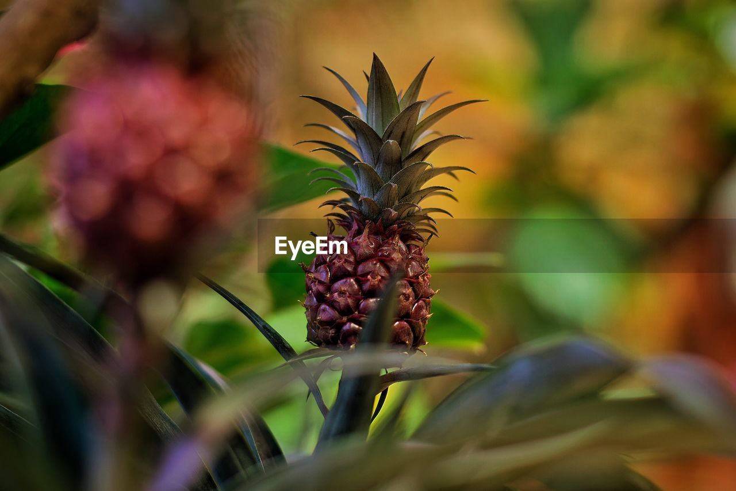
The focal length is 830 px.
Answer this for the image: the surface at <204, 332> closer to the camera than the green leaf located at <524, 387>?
Nope
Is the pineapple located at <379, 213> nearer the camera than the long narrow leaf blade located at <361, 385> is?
Nope
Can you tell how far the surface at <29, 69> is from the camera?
47.5cm
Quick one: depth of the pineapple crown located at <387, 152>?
53.6cm
